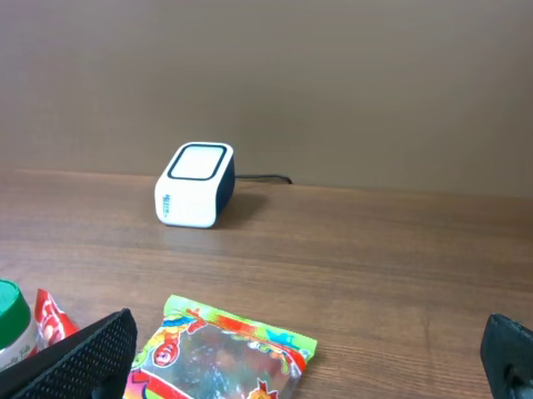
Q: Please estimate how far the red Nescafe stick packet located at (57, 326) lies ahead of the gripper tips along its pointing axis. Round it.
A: 0.16 metres.
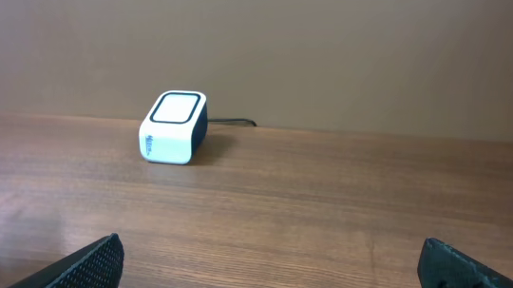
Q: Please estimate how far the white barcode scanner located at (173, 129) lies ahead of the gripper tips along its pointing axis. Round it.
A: 0.37 metres.
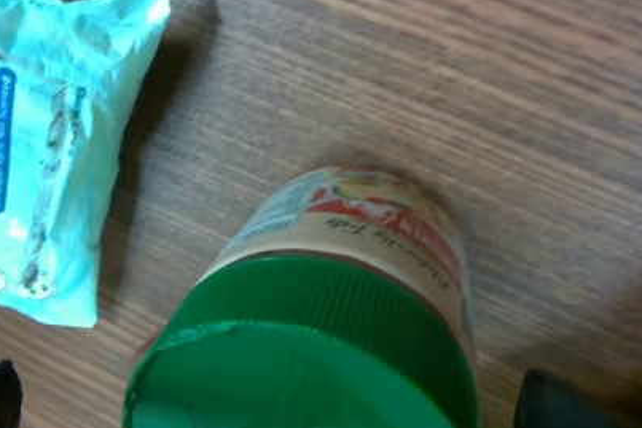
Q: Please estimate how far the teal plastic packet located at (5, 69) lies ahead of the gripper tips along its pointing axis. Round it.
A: 0.06 metres.
